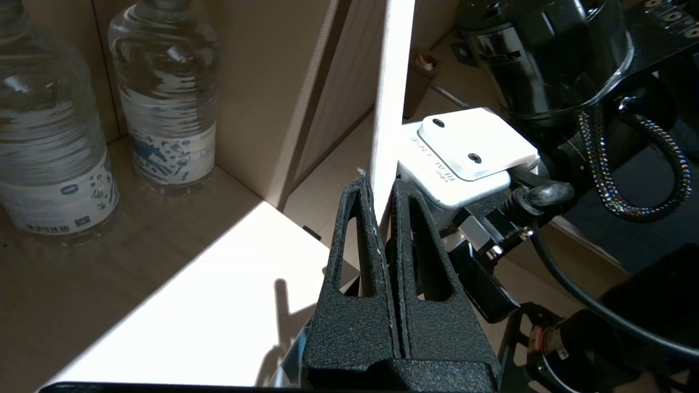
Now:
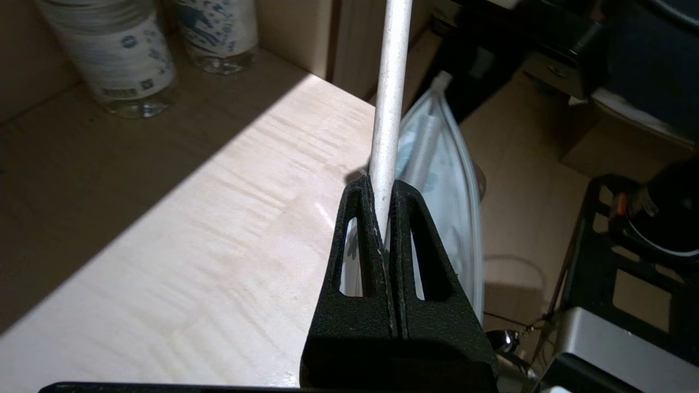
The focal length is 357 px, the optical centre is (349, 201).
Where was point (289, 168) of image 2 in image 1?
[228, 316]
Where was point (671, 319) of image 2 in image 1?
out of view
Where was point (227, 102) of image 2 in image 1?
[171, 231]
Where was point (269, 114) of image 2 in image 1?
[215, 248]
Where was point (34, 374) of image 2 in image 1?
out of view
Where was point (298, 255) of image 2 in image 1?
out of view
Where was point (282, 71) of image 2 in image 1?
[234, 196]
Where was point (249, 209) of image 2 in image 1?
[179, 369]
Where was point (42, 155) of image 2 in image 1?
out of view
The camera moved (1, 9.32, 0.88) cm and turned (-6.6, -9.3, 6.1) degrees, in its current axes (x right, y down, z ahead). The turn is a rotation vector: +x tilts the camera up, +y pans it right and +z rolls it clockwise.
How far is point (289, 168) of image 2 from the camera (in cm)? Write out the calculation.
Same point in image 1: (228, 316)
Lens distortion: small
Without the rotation = (228, 316) rotated by (6.6, 9.3, -6.1) degrees = (302, 277)
Parallax in y = 277 - 168 = 109 px
Pixels from centre = 277 - 201 = 76 px
Depth = (focal length × move down - pixels from centre × move ahead) / parallax = (357 × 9.32 - 76 × 0.88) / 109 = (3327.24 - 66.88) / 109 = 3260.36 / 109 = 29.9 cm
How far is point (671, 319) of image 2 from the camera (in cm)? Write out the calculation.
Same point in image 1: out of view, so can't triangulate
Depth by eye ≈ 36.6 cm
